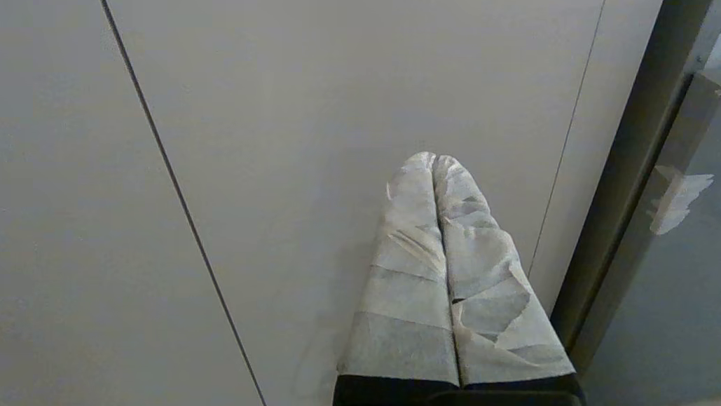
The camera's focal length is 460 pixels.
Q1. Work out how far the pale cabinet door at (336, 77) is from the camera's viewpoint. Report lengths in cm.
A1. 45.9

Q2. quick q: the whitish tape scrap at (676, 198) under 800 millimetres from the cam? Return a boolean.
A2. True

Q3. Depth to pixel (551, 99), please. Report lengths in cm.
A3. 51.6

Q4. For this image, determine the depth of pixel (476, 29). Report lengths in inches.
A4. 17.6

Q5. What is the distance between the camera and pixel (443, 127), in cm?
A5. 51.9

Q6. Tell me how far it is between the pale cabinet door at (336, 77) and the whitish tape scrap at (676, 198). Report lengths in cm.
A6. 40.0

